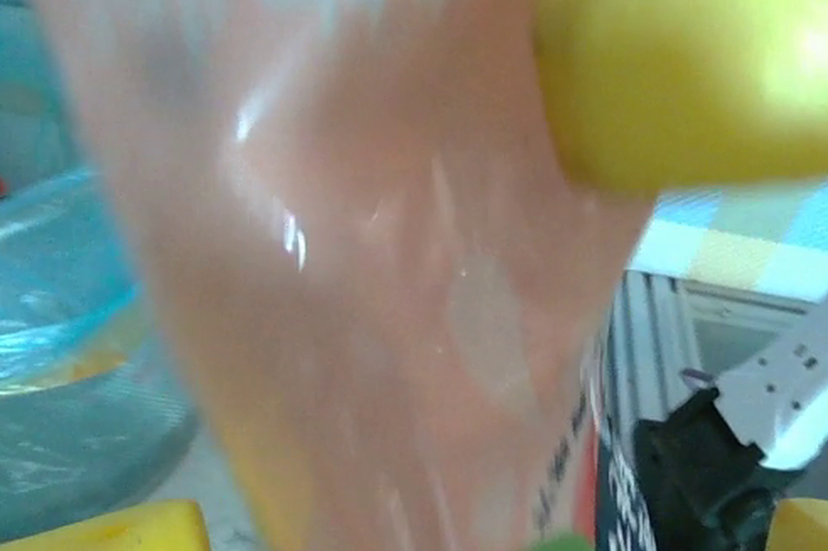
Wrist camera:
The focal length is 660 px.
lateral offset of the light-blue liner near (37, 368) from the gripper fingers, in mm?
Roughly 208 mm left.
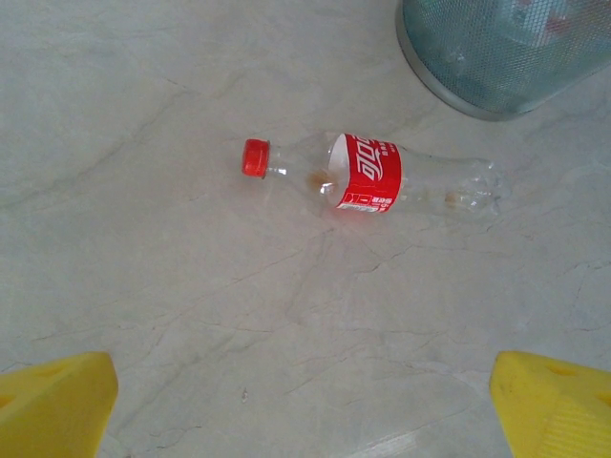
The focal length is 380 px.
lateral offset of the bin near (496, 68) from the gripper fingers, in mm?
Roughly 186 mm right.
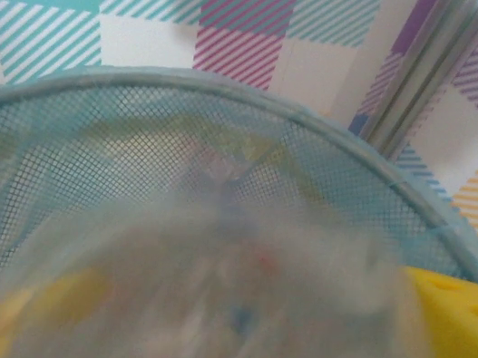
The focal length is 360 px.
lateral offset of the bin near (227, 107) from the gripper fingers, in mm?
Roughly 10 mm left.
